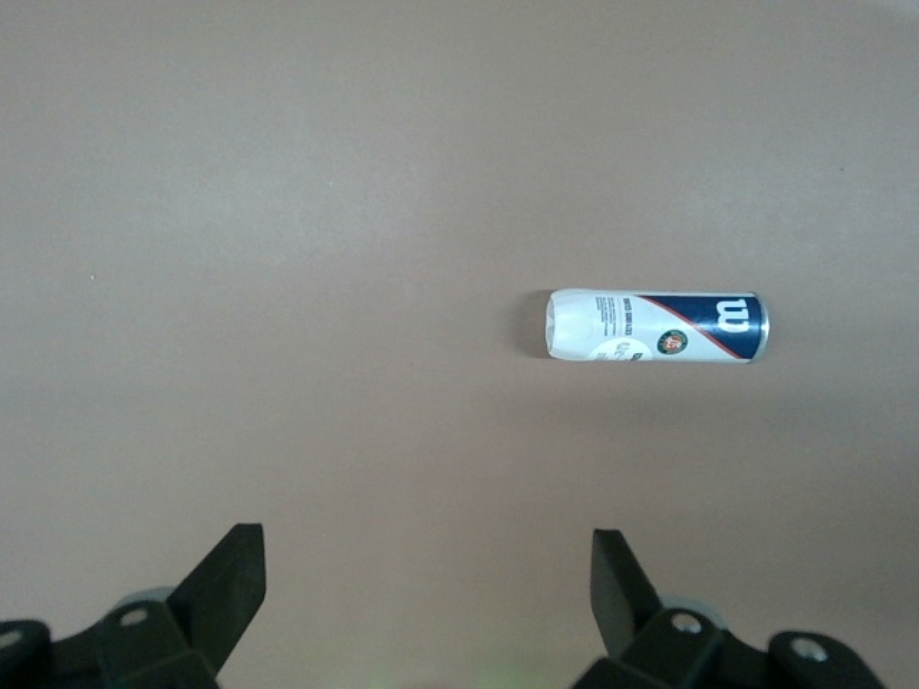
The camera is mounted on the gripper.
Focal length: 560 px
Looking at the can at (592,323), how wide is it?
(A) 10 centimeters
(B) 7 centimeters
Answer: B
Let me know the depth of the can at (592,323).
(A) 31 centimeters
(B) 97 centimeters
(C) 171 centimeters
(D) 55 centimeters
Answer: D
